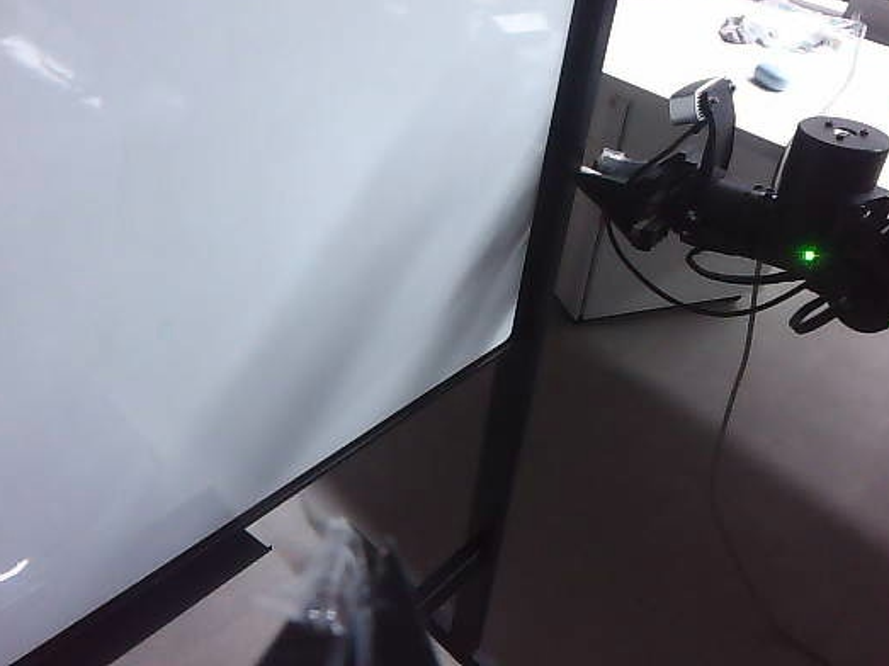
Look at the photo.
(1) how much further does the gripper need to advance to be level with the whiteboard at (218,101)
(Unit: mm) Digits only.
Solution: 322
(2) Left or right of the gripper: the whiteboard?
Solution: left
